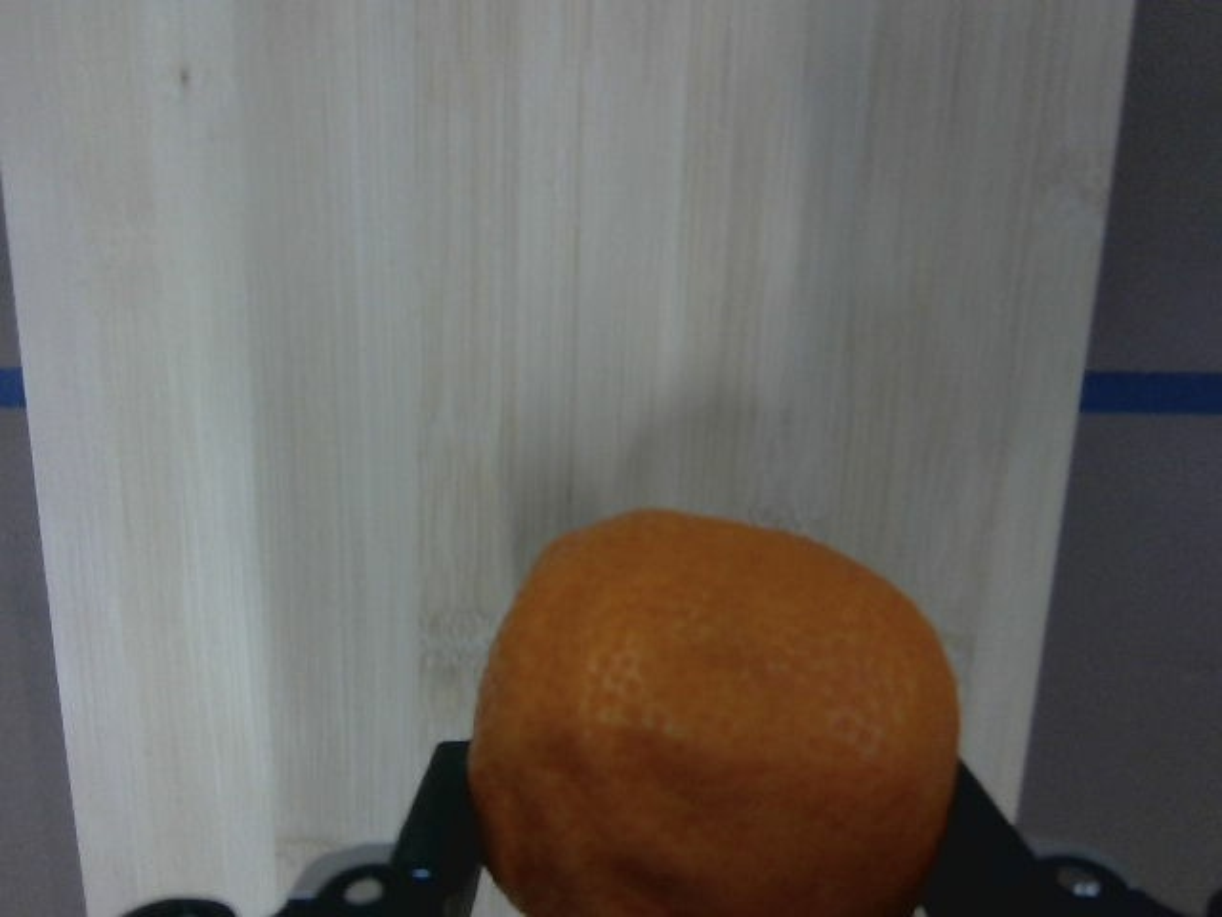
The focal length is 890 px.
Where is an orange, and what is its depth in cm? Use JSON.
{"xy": [715, 734], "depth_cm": 11.8}
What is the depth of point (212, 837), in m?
0.22
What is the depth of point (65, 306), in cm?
19.5
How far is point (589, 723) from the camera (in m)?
0.12
